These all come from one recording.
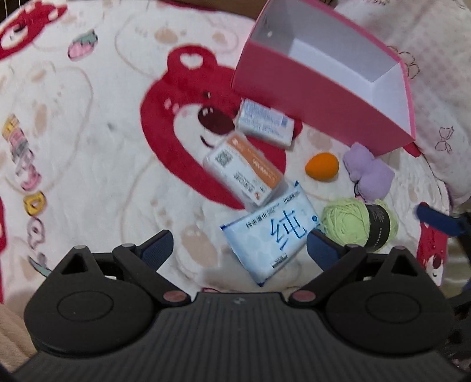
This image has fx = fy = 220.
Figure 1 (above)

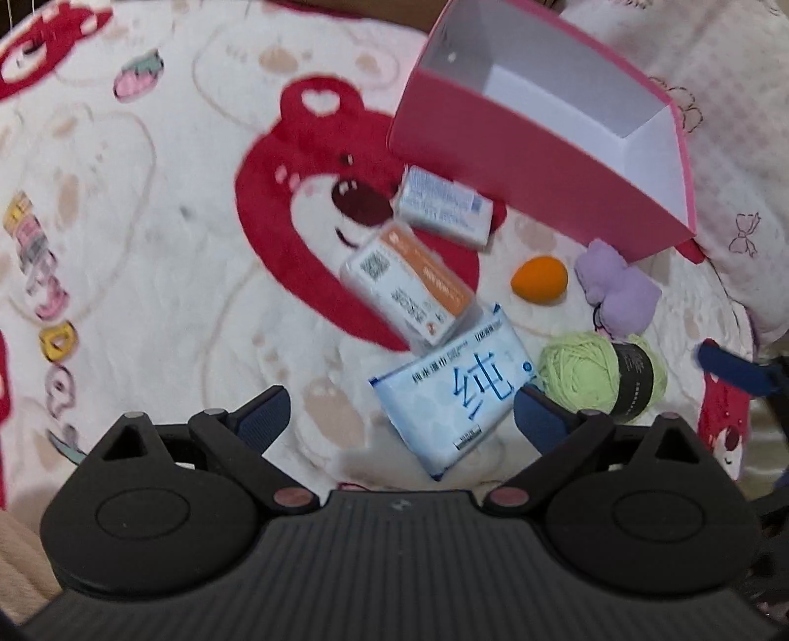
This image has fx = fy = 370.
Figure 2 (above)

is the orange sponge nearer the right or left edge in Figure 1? Right.
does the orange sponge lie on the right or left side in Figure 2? Right.
